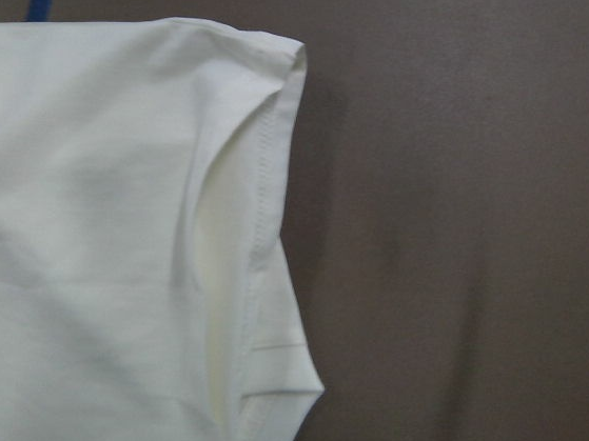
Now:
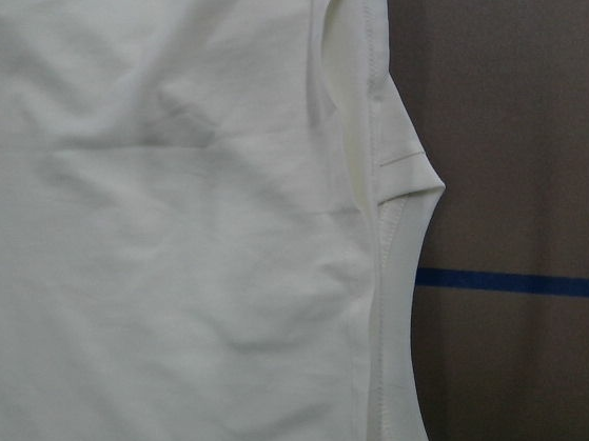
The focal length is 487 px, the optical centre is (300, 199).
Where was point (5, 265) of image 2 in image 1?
out of view
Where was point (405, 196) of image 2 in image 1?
[275, 393]
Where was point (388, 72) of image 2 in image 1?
[278, 238]
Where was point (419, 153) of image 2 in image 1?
[300, 345]
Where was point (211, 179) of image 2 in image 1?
[27, 332]
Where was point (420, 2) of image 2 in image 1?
[329, 160]
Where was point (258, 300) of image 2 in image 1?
out of view
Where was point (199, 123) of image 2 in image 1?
[25, 255]
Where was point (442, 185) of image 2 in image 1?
[320, 389]
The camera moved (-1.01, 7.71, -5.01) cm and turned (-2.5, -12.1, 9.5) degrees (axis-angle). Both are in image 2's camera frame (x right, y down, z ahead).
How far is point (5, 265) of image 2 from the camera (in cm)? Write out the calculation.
In image 1: out of view, so can't triangulate
Depth by eye ≈ 31.6 cm
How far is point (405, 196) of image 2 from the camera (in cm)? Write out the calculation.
In image 1: (275, 393)
Lens distortion: small
With the camera's turn undone = (275, 393) rotated by (2.5, 12.1, -9.5) degrees = (409, 365)
Parallax in y = 365 - 196 = 169 px
Pixels from centre = 365 - 199 = 166 px
Depth = (focal length * move down - pixels from centre * move ahead) / parallax = (487 * 7.71 - 166 * (-5.01)) / 169 = (3754.77 - (-831.66)) / 169 = 4586.43 / 169 = 27.1 cm
